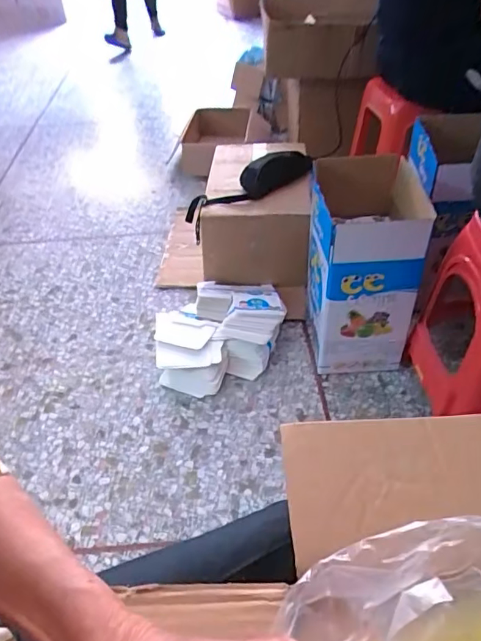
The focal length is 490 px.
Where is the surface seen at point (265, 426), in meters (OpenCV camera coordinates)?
(0.063, 0.269, 1.237)

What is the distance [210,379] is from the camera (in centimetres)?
129.9

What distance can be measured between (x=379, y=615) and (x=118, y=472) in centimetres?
94.0

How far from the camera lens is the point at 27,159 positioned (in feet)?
7.629

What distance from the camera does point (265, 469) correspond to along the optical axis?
1.140 m

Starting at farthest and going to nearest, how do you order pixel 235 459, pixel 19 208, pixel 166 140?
pixel 166 140, pixel 19 208, pixel 235 459

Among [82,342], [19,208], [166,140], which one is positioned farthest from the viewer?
[166,140]

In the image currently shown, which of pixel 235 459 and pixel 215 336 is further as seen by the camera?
pixel 215 336

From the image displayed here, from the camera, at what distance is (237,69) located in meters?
2.238

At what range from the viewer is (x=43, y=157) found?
92.51 inches

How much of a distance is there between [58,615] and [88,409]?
1.101 meters

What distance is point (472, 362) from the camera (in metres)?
1.101

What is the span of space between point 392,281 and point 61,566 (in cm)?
98.9

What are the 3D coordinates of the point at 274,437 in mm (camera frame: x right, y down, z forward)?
(84, 289, 1204)

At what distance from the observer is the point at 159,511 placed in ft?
3.548

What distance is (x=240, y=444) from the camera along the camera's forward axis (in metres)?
1.203

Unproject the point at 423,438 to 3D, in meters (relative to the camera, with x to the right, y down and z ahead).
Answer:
(0.152, 0.097, 0.404)

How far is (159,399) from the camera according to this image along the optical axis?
1.321m

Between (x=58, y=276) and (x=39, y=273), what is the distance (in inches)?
2.81

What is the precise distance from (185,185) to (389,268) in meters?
1.144

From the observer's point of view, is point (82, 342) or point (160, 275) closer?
point (82, 342)

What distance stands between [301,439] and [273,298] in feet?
3.499

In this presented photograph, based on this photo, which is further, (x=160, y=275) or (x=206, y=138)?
(x=206, y=138)
